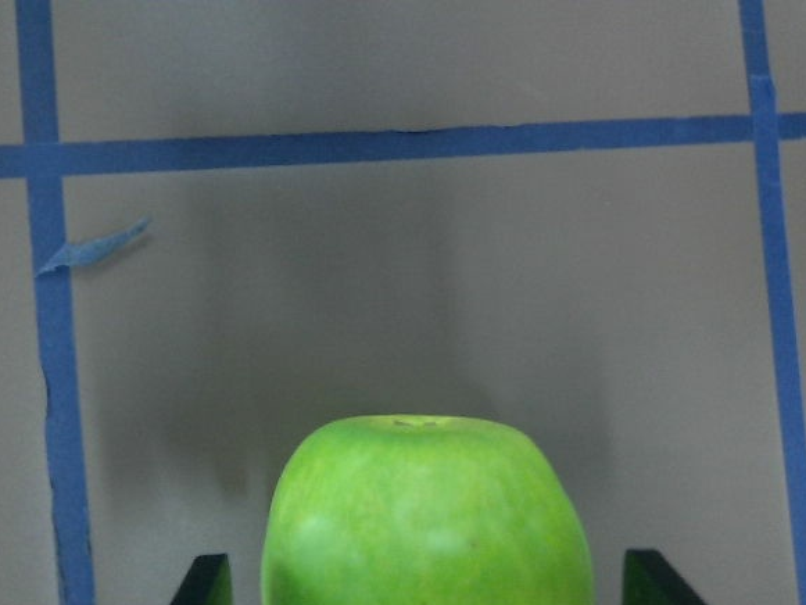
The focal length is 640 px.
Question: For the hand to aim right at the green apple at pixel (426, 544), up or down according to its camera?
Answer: up

